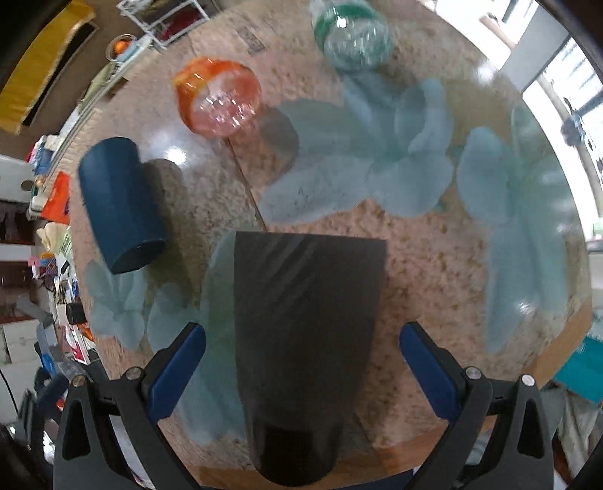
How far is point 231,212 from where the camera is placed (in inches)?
6.82

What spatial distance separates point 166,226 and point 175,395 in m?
0.161

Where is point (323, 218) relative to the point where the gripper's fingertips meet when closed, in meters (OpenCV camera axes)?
(0.013, -0.063, 0.032)

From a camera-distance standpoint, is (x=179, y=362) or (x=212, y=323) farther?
(x=212, y=323)

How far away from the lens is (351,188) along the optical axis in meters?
0.157

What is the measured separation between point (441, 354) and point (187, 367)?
109 millimetres

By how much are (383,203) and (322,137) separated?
6.9 cm

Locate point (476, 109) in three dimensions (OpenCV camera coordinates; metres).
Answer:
(0.160, -0.137, 0.135)

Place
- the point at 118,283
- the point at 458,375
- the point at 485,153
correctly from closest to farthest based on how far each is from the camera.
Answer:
the point at 458,375
the point at 485,153
the point at 118,283

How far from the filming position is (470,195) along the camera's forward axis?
141mm

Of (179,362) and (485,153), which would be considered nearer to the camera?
(179,362)

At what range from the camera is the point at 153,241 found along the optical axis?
0.519 feet

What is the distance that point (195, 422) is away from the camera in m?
0.185

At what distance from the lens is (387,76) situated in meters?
0.150

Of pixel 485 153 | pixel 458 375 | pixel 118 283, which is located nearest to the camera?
pixel 458 375

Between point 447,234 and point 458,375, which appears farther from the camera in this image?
point 447,234

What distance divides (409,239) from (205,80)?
0.180 meters

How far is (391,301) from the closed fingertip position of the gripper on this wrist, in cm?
6.4

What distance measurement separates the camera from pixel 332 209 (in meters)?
0.160

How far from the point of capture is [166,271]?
18.6 cm

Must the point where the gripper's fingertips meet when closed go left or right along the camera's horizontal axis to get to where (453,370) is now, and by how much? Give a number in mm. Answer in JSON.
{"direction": "right", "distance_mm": 55}

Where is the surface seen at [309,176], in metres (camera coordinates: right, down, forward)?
(0.004, -0.059, 0.163)

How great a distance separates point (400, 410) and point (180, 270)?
0.223 meters

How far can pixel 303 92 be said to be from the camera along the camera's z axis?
0.536 feet

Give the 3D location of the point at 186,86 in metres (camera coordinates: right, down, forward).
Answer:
(-0.083, -0.120, 0.113)

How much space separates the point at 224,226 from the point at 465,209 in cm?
18.8

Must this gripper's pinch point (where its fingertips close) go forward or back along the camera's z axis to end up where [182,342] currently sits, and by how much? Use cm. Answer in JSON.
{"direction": "back", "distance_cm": 4.2}
